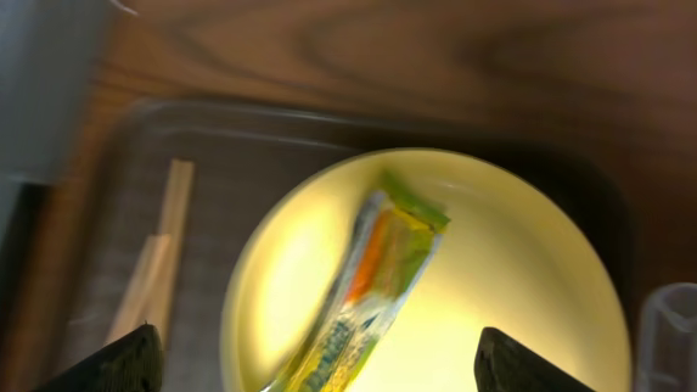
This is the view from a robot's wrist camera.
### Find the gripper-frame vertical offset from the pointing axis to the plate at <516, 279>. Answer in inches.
down by 1.7

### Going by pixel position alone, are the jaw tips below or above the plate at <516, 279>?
below

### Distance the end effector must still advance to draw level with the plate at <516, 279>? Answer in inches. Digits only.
3.9

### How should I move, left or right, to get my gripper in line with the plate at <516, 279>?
right

